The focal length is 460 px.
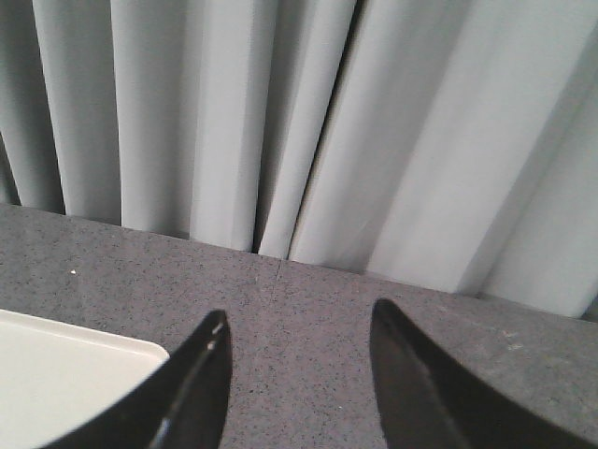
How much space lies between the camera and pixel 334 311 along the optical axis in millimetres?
580

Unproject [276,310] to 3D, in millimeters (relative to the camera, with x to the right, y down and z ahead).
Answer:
(-25, 119, 568)

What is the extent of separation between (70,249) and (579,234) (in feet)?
2.142

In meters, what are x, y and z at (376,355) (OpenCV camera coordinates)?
(0.018, 0.033, 0.106)

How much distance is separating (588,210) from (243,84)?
444 mm

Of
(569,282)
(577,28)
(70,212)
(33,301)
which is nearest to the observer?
(577,28)

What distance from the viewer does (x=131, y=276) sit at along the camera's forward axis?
1.897 feet

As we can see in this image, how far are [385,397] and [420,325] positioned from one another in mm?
515

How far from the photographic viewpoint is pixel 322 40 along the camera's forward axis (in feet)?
1.578

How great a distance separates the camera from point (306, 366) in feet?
1.664

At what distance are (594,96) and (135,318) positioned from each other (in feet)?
1.865

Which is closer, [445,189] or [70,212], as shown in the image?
[445,189]

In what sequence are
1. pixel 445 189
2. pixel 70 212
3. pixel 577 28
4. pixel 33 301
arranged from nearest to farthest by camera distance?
pixel 577 28 < pixel 33 301 < pixel 445 189 < pixel 70 212

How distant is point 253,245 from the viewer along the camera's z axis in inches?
26.28

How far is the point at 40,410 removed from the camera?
0.421m

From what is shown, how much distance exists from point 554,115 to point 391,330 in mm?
486

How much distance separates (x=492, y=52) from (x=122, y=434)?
0.526 meters

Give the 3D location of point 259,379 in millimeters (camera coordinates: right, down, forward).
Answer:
(-39, 174, 485)

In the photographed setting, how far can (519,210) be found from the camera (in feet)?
1.895

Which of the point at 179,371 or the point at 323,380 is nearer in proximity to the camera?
the point at 179,371

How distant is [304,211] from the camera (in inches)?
23.99

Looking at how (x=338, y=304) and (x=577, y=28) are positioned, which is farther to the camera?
(x=338, y=304)

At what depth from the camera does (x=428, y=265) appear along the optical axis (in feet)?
2.109
